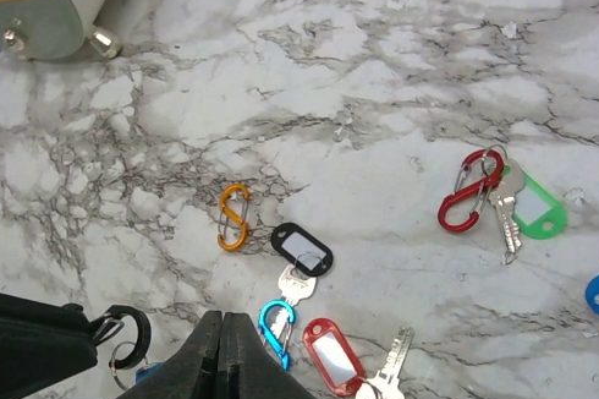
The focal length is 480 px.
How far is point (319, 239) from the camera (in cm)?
30.5
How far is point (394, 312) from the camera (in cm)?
26.8
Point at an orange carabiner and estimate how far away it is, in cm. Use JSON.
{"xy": [232, 217], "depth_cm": 33.9}
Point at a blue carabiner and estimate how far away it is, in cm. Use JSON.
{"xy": [278, 345], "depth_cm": 28.7}
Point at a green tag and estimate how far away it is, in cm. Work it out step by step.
Location: (539, 216)
Edges: (517, 196), (558, 233)
Span in pixels = √((558 − 517)² + (233 − 196)²) = 55 px
True span ≈ 2.8 cm
Distance = focal length × true span / span in pixels = 480 × 2.8 / 55 = 24.4 cm
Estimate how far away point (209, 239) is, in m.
0.347
